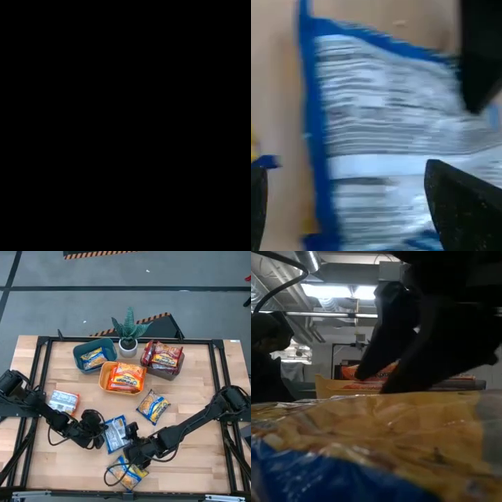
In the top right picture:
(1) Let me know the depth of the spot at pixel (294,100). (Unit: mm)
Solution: About 147 millimeters.
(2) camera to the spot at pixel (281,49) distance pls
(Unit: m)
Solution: I'd estimate 0.148 meters.
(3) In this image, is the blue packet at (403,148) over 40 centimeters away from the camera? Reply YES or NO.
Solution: NO.
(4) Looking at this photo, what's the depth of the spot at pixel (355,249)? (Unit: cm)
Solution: 14.5 centimeters, roughly.
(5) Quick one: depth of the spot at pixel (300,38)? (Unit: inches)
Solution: Estimated at 6.0 inches.
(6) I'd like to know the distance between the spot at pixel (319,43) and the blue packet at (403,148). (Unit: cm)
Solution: About 6.7 centimeters apart.
